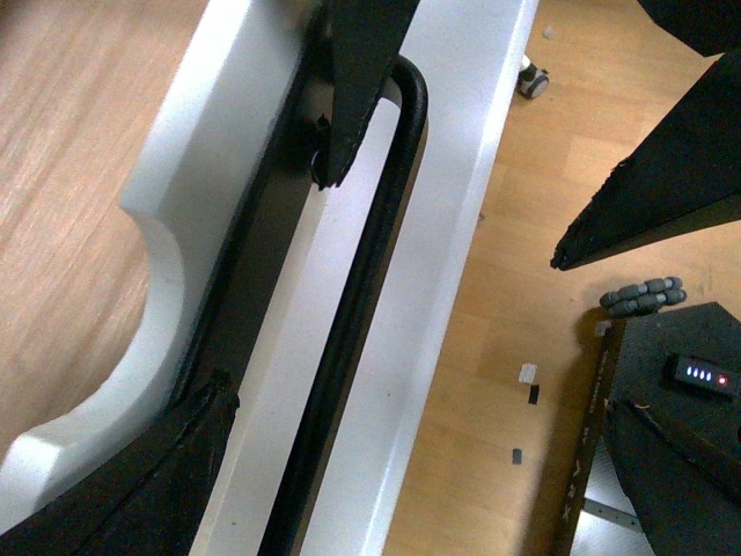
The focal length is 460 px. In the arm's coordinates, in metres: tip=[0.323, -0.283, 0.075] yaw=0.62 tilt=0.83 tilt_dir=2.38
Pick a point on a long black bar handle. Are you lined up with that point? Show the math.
Long black bar handle: pixel (346, 337)
Spot straight below the gripper: (452, 417)
Error right in the image ~ -0.014 m
Error up in the image ~ 0.009 m
Image right, in the arm's axes = (cos(yaw), sin(yaw)) = (cos(0.62), sin(0.62)) = (0.814, 0.581)
Image up, in the arm's axes = (-sin(yaw), cos(yaw)) = (-0.581, 0.814)
Move = error right * image right + error up * image up = -0.014 * (0.814, 0.581) + 0.009 * (-0.581, 0.814) = (-0.017, -0.001) m
Target = tip + move = (0.323, -0.283) + (-0.017, -0.001) = (0.306, -0.284) m
Distance to move = sqrt((-0.017)**2 + (-0.001)**2) = 0.017 m
Lined up (within 0.02 m)? 0.017 < 0.02, so yes
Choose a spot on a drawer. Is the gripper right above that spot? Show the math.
Drawer: pixel (410, 290)
Spot straight below the gripper: (452, 417)
Error right in the image ~ -0.015 m
Error up in the image ~ 0.066 m
Image right, in the arm's axes = (cos(yaw), sin(yaw)) = (cos(0.62), sin(0.62)) = (0.814, 0.581)
Image up, in the arm's axes = (-sin(yaw), cos(yaw)) = (-0.581, 0.814)
Move = error right * image right + error up * image up = -0.015 * (0.814, 0.581) + 0.066 * (-0.581, 0.814) = (-0.051, 0.045) m
Target = tip + move = (0.323, -0.283) + (-0.051, 0.045) = (0.272, -0.238) m
Distance to move = sqrt((-0.051)**2 + 0.045**2) = 0.068 m
Lined up (within 0.02 m)? 0.068 >= 0.02, so no
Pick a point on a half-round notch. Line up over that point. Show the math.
Half-round notch: pixel (162, 278)
Spot straight below the gripper: (452, 417)
Error right in the image ~ -0.047 m
Error up in the image ~ 0.017 m
Image right, in the arm's axes = (cos(yaw), sin(yaw)) = (cos(0.62), sin(0.62)) = (0.814, 0.581)
Image up, in the arm's axes = (-sin(yaw), cos(yaw)) = (-0.581, 0.814)
Move = error right * image right + error up * image up = -0.047 * (0.814, 0.581) + 0.017 * (-0.581, 0.814) = (-0.048, -0.013) m
Target = tip + move = (0.323, -0.283) + (-0.048, -0.013) = (0.275, -0.296) m
Distance to move = sqrt((-0.048)**2 + (-0.013)**2) = 0.050 m
Already lined up (within 0.02 m)? 0.050 >= 0.02, so no
